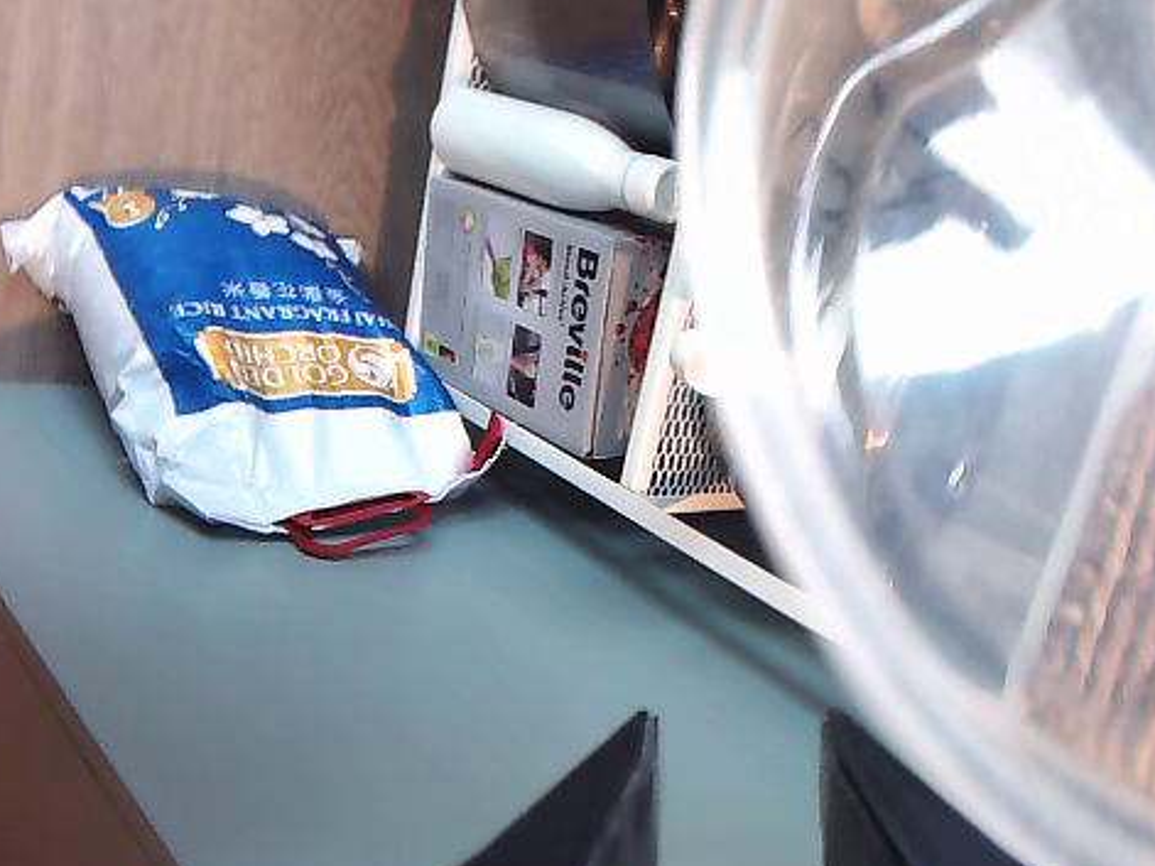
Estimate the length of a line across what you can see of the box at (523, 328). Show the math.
Actual span ~ 17.5 cm
Edge pixels: (500, 409), (557, 211)
Span in the image = sqrt((557 - 500)**2 + (409 - 211)**2) = 206 px
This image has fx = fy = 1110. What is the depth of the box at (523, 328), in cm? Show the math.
Depth = focal length * actual span / span in the image = 1110 * 17.5 / 206 = 94.3 cm
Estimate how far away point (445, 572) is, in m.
0.797
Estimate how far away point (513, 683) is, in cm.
67.3
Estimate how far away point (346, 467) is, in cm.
83.1
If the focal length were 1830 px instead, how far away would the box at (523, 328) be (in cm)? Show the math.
Depth = focal length * actual span / span in the image = 1830 * 17.5 / 206 = 155.5 cm
